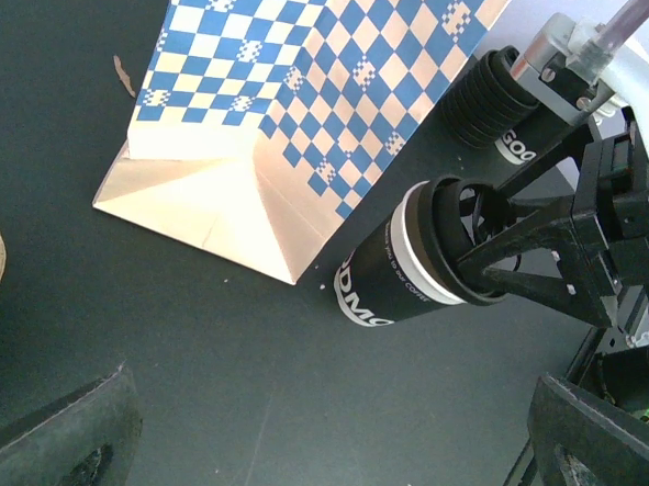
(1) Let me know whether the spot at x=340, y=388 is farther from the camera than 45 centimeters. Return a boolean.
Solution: False
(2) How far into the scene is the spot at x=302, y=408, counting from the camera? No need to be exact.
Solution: 30 centimeters
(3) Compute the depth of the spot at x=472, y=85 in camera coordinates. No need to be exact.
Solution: 51 centimeters
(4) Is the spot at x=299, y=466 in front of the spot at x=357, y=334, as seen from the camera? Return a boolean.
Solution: True
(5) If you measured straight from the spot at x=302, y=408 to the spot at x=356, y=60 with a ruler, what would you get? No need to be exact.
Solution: 22 centimeters
